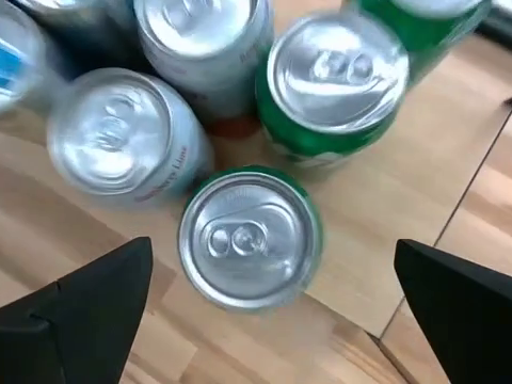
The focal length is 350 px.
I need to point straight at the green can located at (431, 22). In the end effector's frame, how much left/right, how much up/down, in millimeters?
65 millimeters to the right and 71 millimeters up
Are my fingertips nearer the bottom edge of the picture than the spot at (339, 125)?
yes
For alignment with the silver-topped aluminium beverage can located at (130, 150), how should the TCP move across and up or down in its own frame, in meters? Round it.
0.06 meters to the left and 0.02 meters up
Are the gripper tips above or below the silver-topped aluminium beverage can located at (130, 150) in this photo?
below
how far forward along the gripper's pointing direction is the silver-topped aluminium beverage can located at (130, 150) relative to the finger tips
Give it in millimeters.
47 millimeters
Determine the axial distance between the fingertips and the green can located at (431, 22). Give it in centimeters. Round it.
6 centimeters
